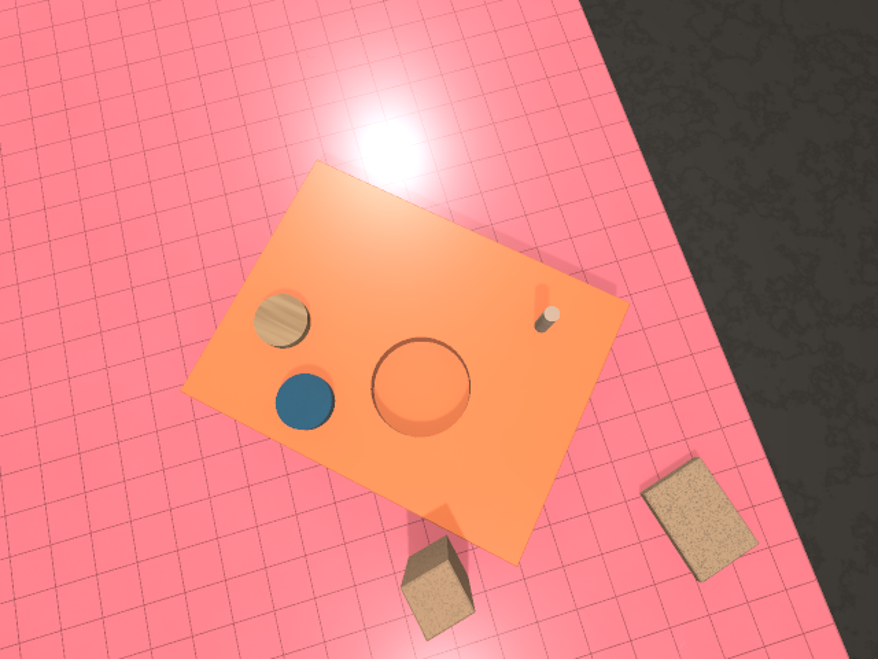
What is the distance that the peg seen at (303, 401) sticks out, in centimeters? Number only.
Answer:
0.9
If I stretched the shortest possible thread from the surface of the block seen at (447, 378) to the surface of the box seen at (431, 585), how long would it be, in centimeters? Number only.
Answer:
0.6
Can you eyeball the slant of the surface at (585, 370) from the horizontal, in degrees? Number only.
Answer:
0
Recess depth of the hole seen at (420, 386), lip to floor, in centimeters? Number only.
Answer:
1.3
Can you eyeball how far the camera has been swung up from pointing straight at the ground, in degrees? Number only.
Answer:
12
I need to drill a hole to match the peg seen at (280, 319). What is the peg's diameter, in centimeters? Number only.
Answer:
2.9
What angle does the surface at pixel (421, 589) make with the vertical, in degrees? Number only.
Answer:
90
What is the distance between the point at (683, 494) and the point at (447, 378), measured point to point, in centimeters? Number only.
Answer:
14.2
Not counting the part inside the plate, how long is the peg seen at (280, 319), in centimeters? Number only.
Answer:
0.7
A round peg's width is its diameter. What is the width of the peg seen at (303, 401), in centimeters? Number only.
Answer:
2.9
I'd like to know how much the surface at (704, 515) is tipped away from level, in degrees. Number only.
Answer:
0
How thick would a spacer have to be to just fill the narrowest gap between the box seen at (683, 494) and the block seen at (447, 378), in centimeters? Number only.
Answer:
5.1
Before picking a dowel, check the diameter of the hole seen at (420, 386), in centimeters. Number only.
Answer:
5.3
